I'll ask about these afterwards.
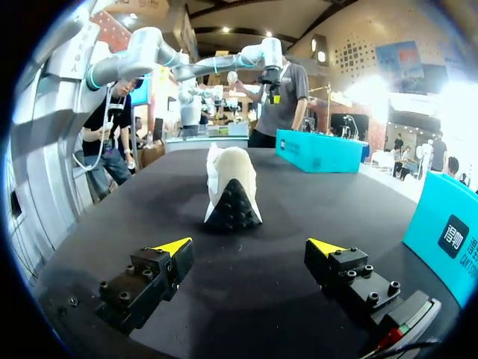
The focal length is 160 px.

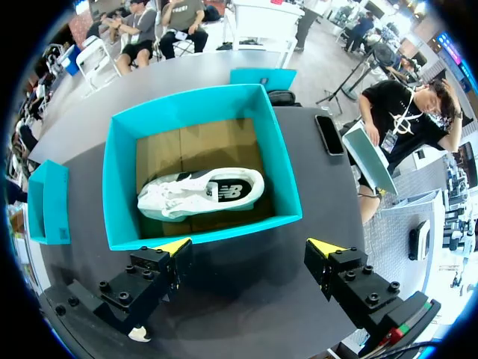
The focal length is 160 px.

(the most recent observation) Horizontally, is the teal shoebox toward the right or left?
left

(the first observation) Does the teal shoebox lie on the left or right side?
right

